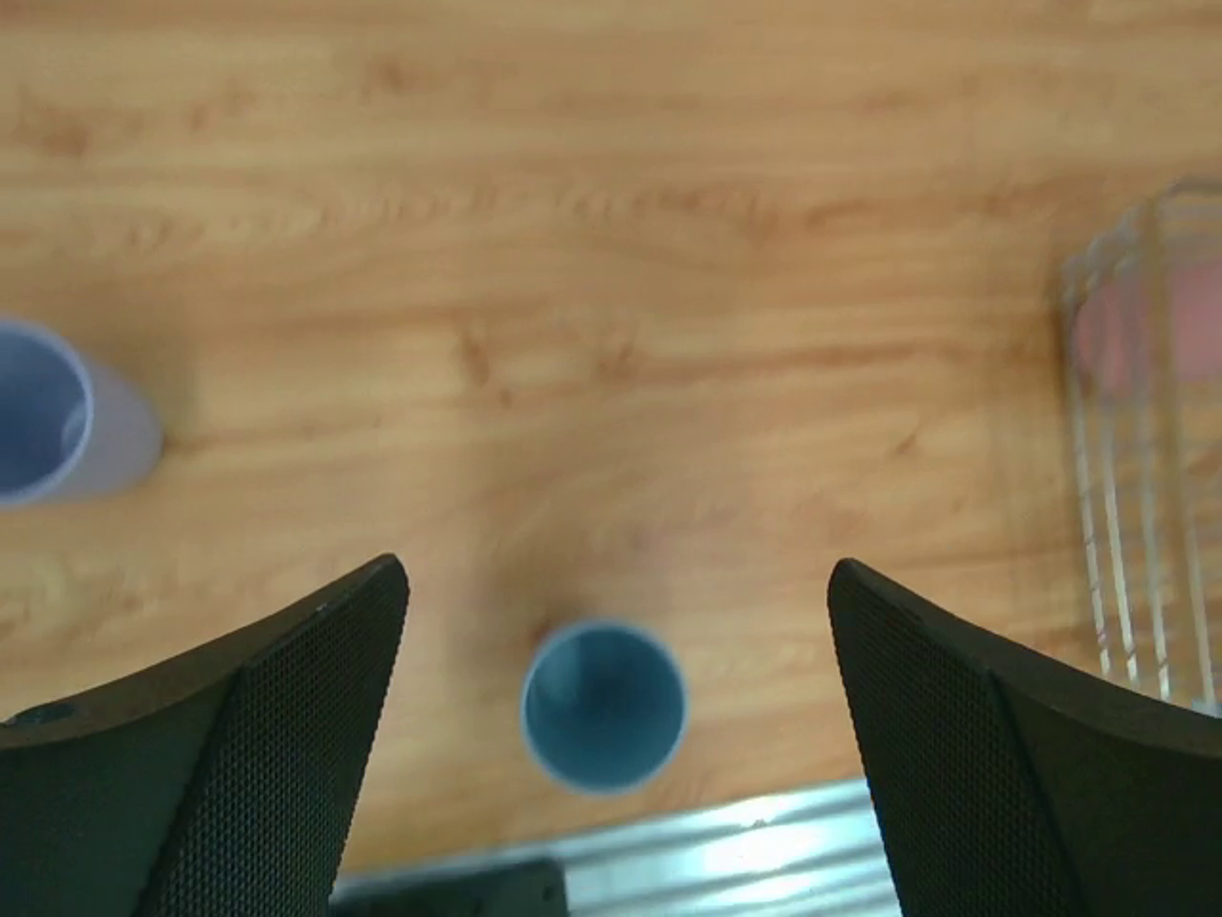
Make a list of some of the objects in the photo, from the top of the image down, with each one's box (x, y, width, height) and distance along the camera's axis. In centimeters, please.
1. metal wire basket: [1062, 180, 160, 534]; 43.3 cm
2. pink object: [1073, 260, 149, 135]; 46.0 cm
3. light purple cup: [0, 319, 162, 189]; 40.3 cm
4. teal cup: [519, 621, 168, 174]; 42.2 cm

